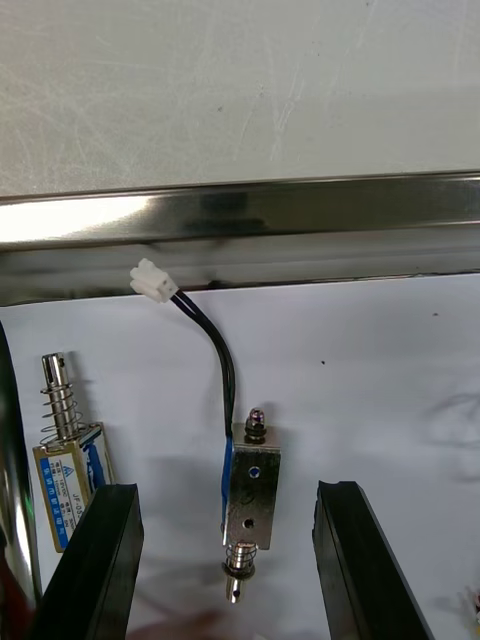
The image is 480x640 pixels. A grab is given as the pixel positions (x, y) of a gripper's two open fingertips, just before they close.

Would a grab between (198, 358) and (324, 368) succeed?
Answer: No

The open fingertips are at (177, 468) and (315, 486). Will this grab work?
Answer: Yes

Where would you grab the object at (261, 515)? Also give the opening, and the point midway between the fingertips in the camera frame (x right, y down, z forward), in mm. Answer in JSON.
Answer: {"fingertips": [[184, 496], [304, 506]], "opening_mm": 36, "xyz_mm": [4, 57, 117]}

